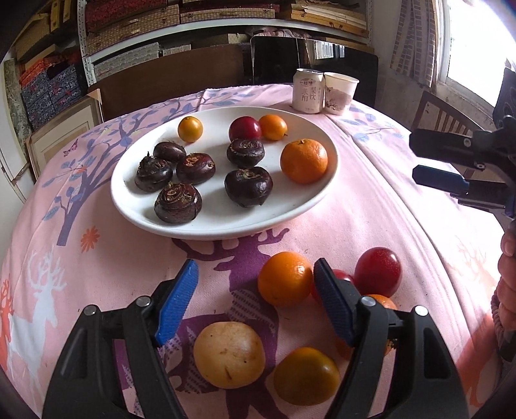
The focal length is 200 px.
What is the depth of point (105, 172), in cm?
23.7
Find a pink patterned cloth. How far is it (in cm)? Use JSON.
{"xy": [371, 200], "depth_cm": 19.1}
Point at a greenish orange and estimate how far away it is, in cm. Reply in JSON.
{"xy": [306, 375], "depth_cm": 6.9}
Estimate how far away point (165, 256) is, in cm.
15.1
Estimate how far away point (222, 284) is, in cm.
13.8
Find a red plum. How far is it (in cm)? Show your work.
Location: (245, 129)
Edges: (229, 129), (260, 127)
Apparent span = sqrt((260 - 229)^2 + (129 - 127)^2) = 31 px
True span ≈ 3.7 cm
Distance from the camera = focal length * true span / apparent span = 200 * 3.7 / 31 = 23.9 cm
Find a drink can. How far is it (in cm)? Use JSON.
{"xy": [308, 91], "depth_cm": 31.8}
